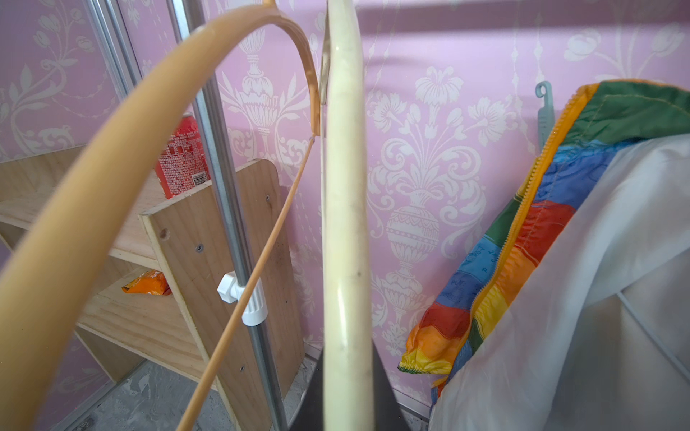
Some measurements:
[request] In this photo, does the point at <490, 63> lie less than 100 mm from the point the shot was taken from? Return a boolean.
[reply] false
[request] In this photo, does the pale blue clip located at <542, 112> lie less than 100 mm from the point the shot was taken from? Return a boolean.
[reply] false
[request] In this photo, does the point at <298, 103> lie less than 150 mm from the point the shot was taken from? Return a boolean.
[reply] false
